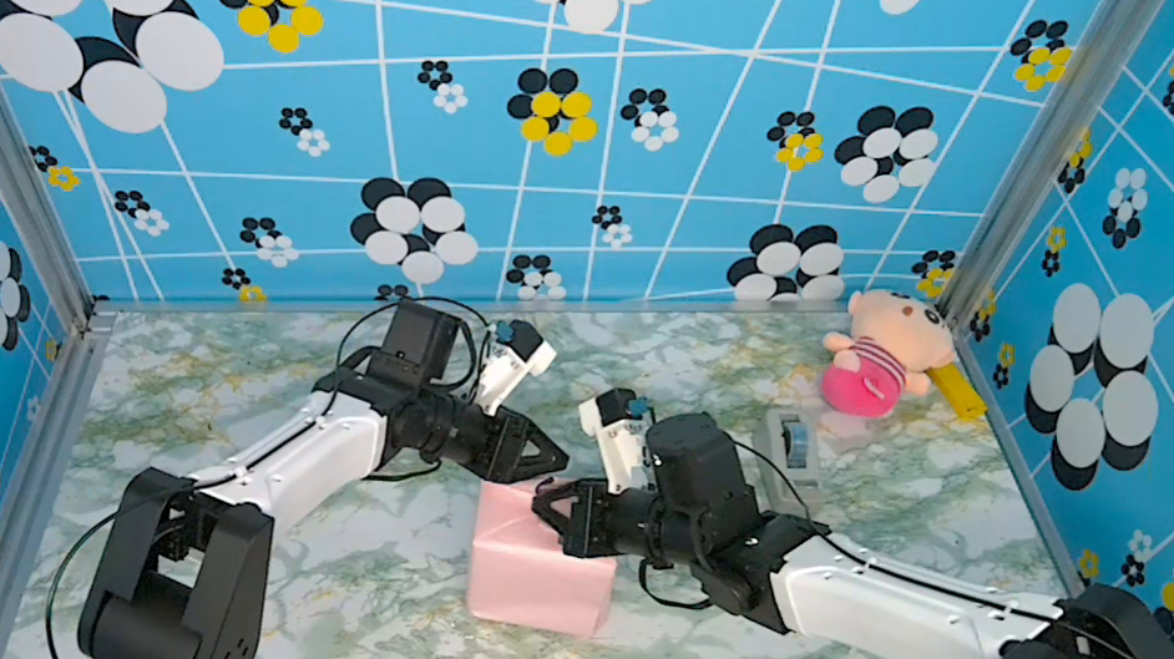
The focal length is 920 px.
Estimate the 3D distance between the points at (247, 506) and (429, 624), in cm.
43.8
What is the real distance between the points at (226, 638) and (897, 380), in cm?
86.1
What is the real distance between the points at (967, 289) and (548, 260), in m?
0.551
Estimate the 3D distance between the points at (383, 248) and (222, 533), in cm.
72.3
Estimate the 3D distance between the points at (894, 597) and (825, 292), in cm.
77.0
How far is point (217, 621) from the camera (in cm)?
52.6
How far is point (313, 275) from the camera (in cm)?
124.0
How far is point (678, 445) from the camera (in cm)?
70.3
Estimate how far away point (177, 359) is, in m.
1.183
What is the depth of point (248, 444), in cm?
109.5
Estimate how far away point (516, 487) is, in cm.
85.8
